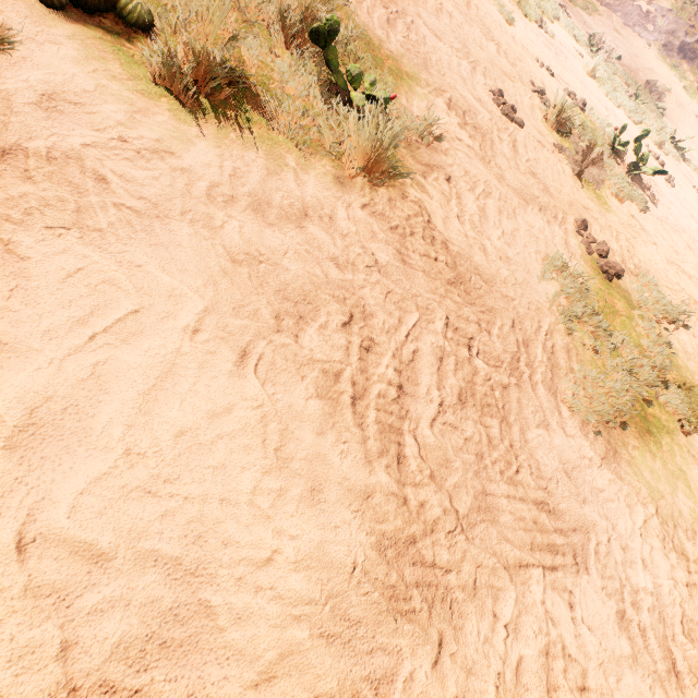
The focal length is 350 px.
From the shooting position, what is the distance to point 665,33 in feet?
68.0

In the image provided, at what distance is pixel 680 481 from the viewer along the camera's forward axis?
8.98 ft

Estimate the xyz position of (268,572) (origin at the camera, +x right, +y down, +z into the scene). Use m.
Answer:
(-0.27, 0.74, 1.15)

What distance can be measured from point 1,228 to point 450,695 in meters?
2.29

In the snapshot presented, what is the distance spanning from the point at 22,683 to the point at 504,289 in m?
2.97

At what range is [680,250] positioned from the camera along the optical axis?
6246 millimetres

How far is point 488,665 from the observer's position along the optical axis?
137 centimetres

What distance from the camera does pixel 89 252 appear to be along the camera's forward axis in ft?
4.20

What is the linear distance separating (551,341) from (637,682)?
194cm

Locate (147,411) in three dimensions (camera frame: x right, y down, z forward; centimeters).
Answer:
(-68, 21, 118)

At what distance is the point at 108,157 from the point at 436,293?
182cm

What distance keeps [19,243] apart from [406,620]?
192 centimetres

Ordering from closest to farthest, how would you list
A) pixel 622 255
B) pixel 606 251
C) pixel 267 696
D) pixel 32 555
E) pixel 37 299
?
pixel 32 555, pixel 267 696, pixel 37 299, pixel 606 251, pixel 622 255

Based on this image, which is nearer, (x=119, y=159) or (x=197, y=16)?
(x=119, y=159)

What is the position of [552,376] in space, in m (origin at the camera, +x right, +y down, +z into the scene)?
(1.45, 0.20, 2.49)

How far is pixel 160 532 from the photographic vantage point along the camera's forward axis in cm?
106

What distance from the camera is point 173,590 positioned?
1.03 m

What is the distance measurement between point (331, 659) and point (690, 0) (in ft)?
120

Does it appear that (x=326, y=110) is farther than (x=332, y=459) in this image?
Yes

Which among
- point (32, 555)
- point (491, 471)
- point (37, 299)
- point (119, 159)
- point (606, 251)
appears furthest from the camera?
point (606, 251)

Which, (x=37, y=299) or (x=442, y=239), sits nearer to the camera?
(x=37, y=299)

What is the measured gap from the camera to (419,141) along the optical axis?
9.90ft

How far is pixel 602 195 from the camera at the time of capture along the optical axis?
5.23 m
